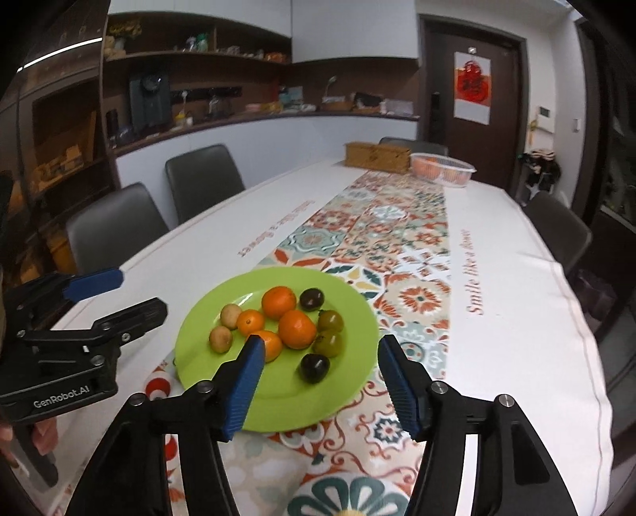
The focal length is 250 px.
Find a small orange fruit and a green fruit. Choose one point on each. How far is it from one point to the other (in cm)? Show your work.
Small orange fruit: at (297, 330), depth ≈ 23.0 cm
Green fruit: at (328, 344), depth ≈ 22.7 cm
Offset across the image ≈ 3.3 cm
Depth offset = 23.0 - 22.7 = 0.3 cm
Straight-line distance = sqrt(offset across the image^2 + depth offset^2) = sqrt(3.3^2 + 0.3^2) = 3.3 cm
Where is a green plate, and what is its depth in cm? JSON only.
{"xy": [286, 403], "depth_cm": 18.9}
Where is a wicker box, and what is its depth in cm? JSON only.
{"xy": [374, 156], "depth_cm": 87.7}
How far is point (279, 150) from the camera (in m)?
1.553
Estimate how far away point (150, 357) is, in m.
0.235
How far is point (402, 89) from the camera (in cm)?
154.1
